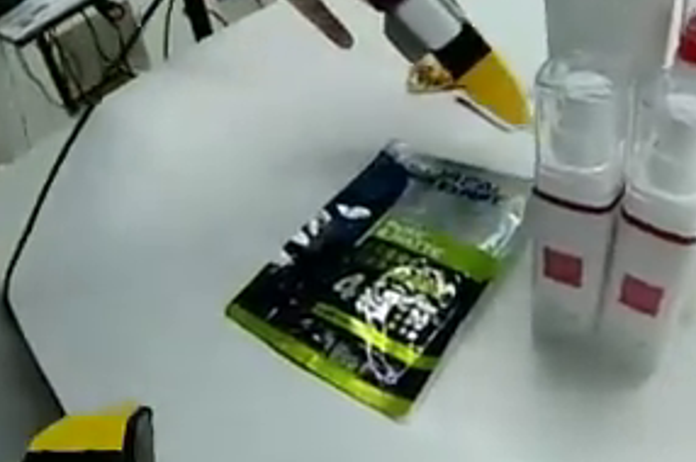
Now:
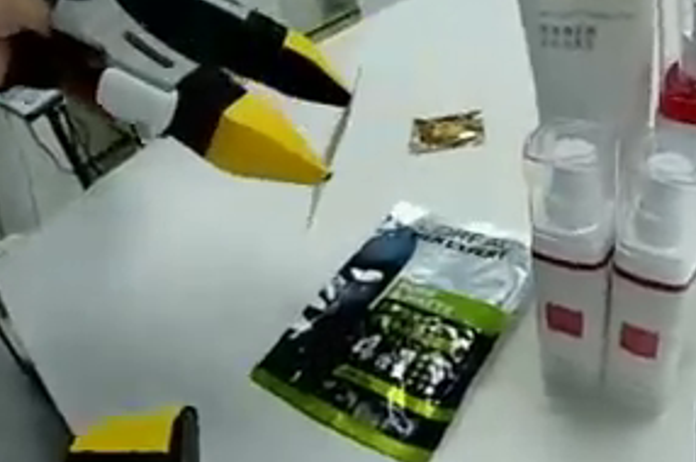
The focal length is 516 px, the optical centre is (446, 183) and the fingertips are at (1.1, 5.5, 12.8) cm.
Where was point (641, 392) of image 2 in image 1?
[636, 350]
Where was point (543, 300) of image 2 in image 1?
[541, 244]
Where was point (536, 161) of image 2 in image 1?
[548, 87]
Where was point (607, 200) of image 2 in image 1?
[619, 140]
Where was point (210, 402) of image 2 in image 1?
[183, 337]
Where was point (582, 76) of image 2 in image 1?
[599, 11]
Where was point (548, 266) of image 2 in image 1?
[551, 206]
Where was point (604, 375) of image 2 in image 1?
[598, 330]
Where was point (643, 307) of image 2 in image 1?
[649, 259]
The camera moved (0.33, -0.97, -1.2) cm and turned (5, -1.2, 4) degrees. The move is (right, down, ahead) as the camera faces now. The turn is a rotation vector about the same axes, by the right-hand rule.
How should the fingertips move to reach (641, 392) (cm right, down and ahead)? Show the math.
Match in image 1: (636, 350)
Lens distortion: too large to triangulate
Depth ≈ 18.8 cm
Right of the camera ≈ 8.0 cm
Down from the camera ≈ 8.6 cm
From the fingertips = (right, down, depth) − fingertips = (8.0, 8.6, 18.8) − (1.1, 5.5, 12.8) = (6.9, 3.1, 6.0) cm
Is that point where the fingertips would close? no
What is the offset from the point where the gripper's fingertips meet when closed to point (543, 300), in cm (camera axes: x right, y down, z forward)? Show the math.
Match in image 1: (541, 244)
Lens distortion: too large to triangulate
Depth ≈ 18.8 cm
Right of the camera ≈ 3.7 cm
Down from the camera ≈ 4.4 cm
From the fingertips = (right, down, depth) − fingertips = (3.7, 4.4, 18.8) − (1.1, 5.5, 12.8) = (2.6, -1.1, 6.0) cm
Is that point where the fingertips would close? no
